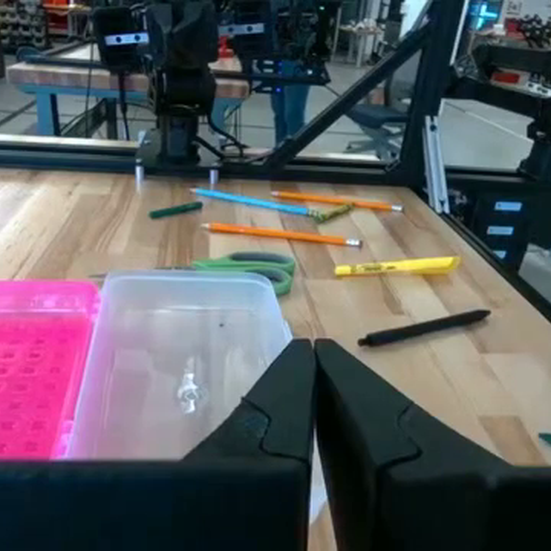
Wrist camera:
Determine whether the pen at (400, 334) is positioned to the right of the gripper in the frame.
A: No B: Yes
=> B
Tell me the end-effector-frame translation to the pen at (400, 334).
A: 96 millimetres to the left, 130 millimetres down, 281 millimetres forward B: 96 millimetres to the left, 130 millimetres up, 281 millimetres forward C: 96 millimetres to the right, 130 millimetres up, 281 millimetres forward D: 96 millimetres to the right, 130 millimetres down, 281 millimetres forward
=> D
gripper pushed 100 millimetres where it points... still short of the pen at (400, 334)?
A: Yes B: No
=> A
